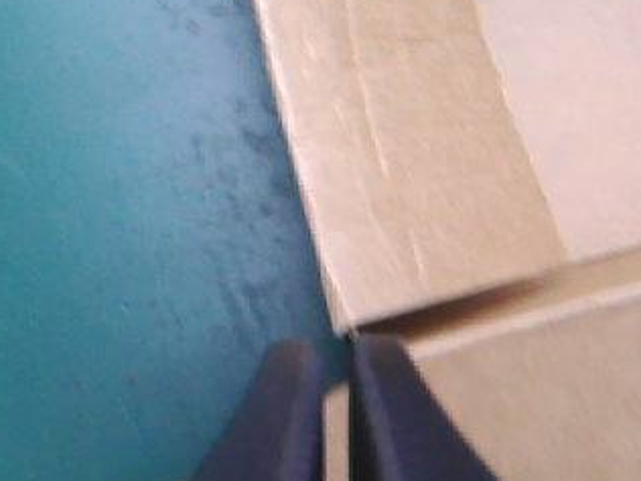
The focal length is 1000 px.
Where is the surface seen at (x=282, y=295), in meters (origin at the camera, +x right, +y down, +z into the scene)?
(-0.013, 0.019, 0.362)

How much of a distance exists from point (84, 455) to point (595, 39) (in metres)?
0.236

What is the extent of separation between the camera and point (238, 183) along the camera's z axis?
1.200ft

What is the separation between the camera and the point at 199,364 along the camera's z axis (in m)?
0.360

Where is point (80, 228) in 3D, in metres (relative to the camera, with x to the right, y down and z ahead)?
(-0.087, -0.005, 0.364)

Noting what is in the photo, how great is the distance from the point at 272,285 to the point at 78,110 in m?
0.097

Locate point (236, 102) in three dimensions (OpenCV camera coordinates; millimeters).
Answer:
(-31, -51, 368)

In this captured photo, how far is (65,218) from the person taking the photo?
1.197ft

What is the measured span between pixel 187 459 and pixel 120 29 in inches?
6.21

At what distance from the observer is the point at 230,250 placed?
363 millimetres

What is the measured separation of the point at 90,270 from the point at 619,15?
216 millimetres

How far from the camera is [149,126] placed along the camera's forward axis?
36.8cm

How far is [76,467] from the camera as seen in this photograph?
1.168ft

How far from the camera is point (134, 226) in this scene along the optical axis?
1.195ft

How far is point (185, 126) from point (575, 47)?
0.483 ft

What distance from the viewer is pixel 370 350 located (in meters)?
0.114

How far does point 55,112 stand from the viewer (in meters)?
0.368

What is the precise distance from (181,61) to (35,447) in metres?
0.146
